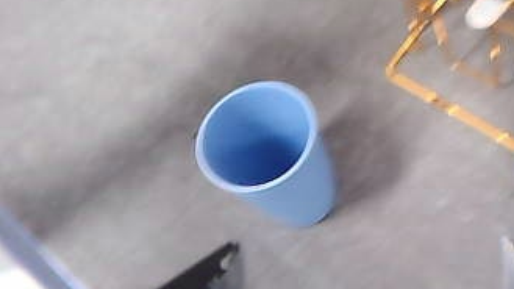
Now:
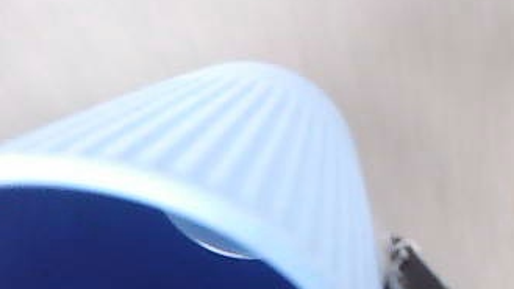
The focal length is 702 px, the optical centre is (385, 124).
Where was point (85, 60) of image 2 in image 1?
[18, 48]
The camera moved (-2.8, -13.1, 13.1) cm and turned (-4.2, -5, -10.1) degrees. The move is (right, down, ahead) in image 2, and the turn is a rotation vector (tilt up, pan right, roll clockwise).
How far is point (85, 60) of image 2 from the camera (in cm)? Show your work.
Match in image 1: (18, 48)
Lens distortion: small
Corrected for the turn = (18, 48) rotated by (4.2, 5, 10.1) degrees = (111, -57)
Parallax in y = -57 - 60 = -117 px
Pixels from centre = -57 - 124 = -181 px
Depth = (focal length * move down - pixels from centre * move ahead) / parallax = (702 * (-13.1) - (-181) * 13.1) / (-117) = (-9196.2 - (-2371.1)) / (-117) = -6825.1 / (-117) = 58.3 cm
